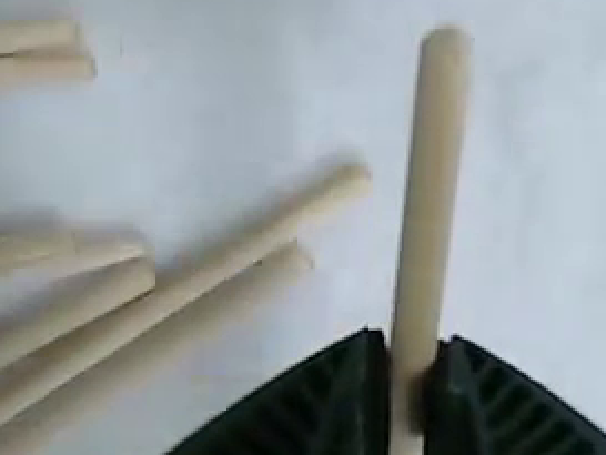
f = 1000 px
The distance from the camera to the spot at (220, 243) comes out to 19 centimeters.
The spot at (92, 349) lies at roughly 20 centimeters from the camera.
Checking the spot at (589, 72) against the spot at (101, 269), the one with less depth is the spot at (589, 72).
The spot at (69, 114) is at a depth of 18 centimeters.
